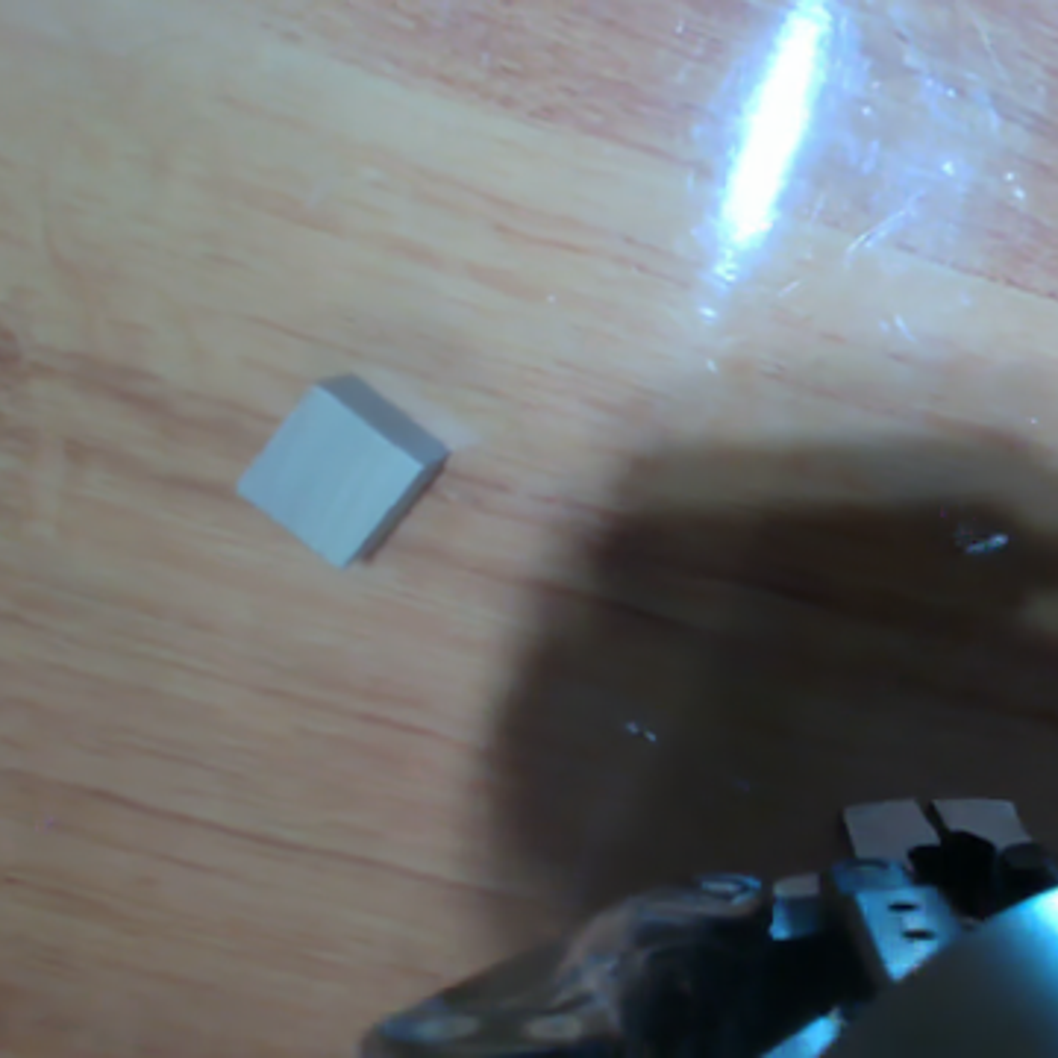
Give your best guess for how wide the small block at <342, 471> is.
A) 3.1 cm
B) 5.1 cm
A
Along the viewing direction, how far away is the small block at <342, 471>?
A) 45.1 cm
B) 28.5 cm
B
